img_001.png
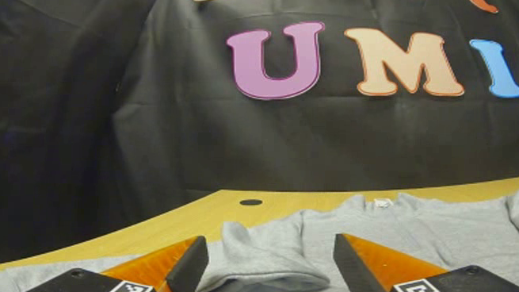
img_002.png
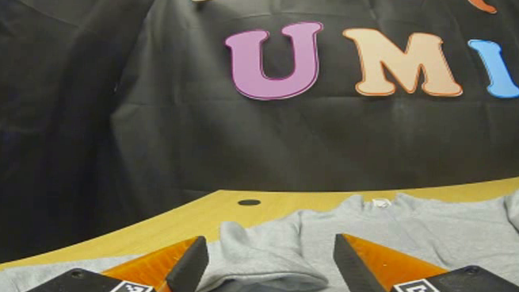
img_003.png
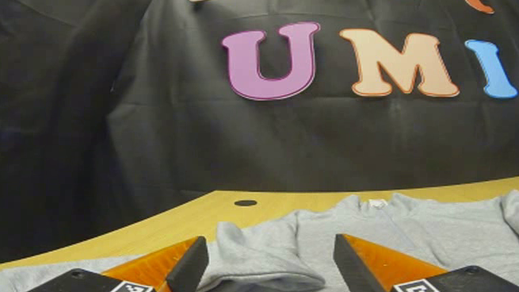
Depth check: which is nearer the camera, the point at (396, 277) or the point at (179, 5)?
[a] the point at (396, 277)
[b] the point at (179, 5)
a
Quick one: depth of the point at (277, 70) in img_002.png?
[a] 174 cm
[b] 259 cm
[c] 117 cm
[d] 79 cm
d
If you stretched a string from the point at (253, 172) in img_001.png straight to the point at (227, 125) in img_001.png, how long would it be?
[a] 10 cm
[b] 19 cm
b
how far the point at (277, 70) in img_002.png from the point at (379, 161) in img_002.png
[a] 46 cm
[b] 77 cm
a
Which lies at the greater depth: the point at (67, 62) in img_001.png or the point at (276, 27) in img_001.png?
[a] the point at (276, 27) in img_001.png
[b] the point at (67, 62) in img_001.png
a
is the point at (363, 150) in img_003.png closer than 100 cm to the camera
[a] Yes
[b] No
a
